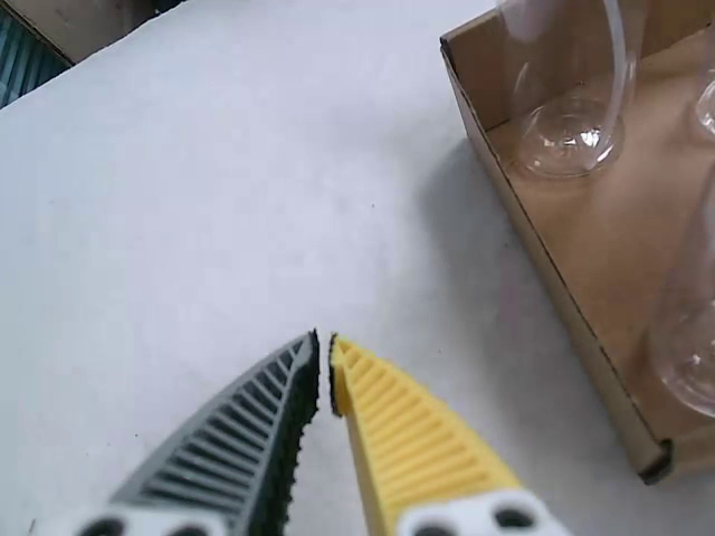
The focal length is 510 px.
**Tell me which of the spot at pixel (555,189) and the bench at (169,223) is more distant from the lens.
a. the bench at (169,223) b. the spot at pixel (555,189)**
a

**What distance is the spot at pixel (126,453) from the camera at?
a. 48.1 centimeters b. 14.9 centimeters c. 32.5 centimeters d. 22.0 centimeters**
d

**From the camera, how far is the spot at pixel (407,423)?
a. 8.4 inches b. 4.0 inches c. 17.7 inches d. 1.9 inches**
b

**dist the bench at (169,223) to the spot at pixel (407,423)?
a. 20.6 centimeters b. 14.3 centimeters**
a

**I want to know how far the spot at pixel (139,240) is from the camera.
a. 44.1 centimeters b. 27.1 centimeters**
b

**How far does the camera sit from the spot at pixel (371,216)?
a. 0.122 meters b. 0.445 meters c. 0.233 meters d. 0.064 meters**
c

